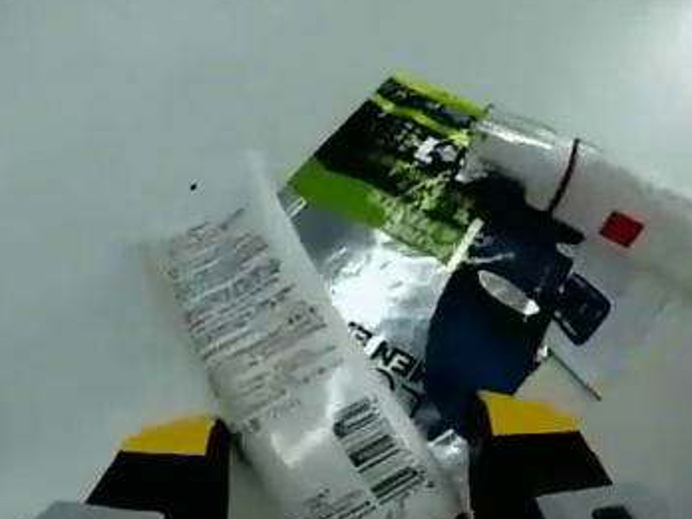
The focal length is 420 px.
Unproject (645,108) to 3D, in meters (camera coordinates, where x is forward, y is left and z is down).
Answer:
(0.204, -0.190, -0.089)

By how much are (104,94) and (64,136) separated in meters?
0.04

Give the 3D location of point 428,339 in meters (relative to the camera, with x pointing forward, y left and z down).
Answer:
(0.133, -0.026, 0.026)

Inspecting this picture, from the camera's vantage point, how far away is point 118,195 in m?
0.18

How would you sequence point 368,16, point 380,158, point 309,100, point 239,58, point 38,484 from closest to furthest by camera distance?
1. point 38,484
2. point 380,158
3. point 309,100
4. point 239,58
5. point 368,16

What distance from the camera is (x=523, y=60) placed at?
0.745 feet

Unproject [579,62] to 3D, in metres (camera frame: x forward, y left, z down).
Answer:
(0.228, -0.158, -0.127)

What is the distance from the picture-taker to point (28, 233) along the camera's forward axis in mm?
170

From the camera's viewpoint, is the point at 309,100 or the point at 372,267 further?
the point at 309,100

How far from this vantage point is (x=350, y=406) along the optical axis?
10.1 cm

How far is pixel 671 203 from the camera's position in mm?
126

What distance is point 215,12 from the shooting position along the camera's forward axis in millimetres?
279

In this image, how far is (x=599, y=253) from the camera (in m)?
0.15

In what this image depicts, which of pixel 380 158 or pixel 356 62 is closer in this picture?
pixel 380 158

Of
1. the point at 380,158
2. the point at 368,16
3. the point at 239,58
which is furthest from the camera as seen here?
the point at 368,16

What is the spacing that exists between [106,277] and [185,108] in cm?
10.8

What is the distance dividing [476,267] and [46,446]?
6.92 inches

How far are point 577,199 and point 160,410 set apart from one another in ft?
0.55

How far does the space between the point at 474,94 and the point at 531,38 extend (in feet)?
0.31

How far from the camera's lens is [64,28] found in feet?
1.00

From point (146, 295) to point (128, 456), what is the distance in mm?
87

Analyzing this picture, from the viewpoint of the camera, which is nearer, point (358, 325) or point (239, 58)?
point (358, 325)

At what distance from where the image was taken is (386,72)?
0.22 metres
